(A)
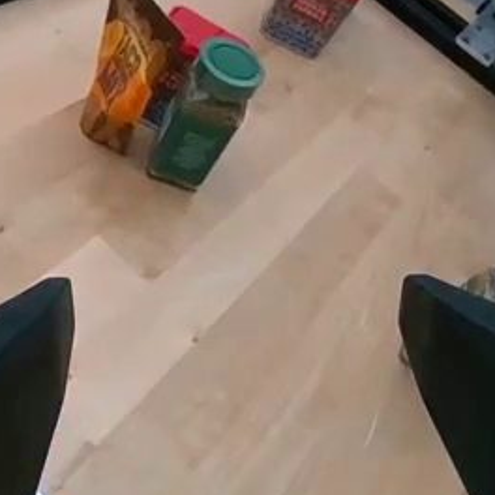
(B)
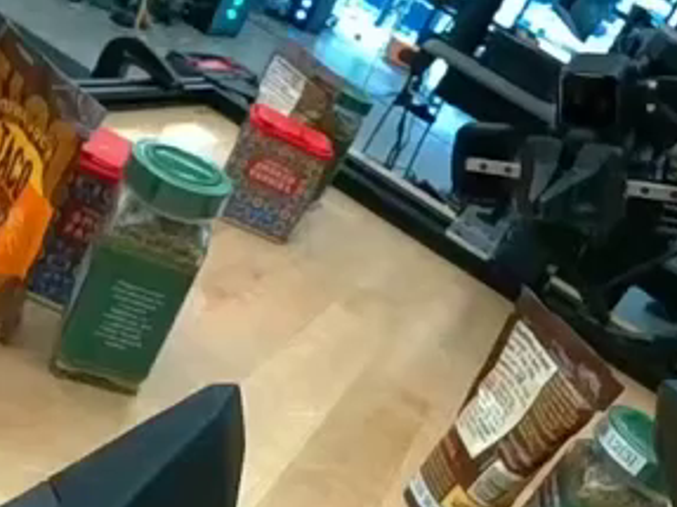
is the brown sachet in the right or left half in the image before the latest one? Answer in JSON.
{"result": "left"}

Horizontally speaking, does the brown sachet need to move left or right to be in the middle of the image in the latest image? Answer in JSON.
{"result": "left"}

